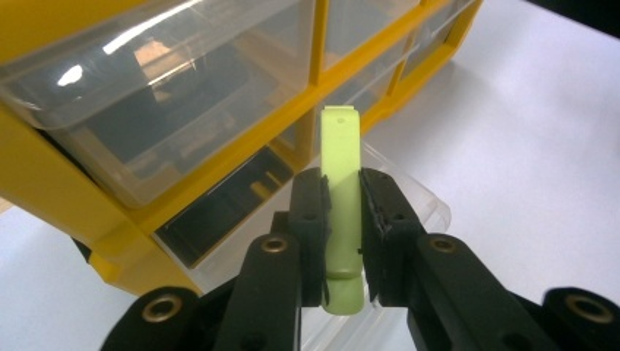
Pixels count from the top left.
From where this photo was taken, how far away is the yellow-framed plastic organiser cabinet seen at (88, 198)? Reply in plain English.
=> From the lens, the yellow-framed plastic organiser cabinet seen at (88, 198) is about 105 millimeters away.
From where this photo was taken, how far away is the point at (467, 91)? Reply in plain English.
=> From the lens, the point at (467, 91) is about 363 millimeters away.
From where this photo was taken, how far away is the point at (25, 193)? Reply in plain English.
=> From the lens, the point at (25, 193) is about 88 millimeters away.
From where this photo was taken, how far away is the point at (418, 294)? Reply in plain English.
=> From the lens, the point at (418, 294) is about 69 millimeters away.
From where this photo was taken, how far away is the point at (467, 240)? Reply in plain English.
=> From the lens, the point at (467, 240) is about 271 millimeters away.
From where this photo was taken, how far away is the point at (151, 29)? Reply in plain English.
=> From the lens, the point at (151, 29) is about 86 millimeters away.
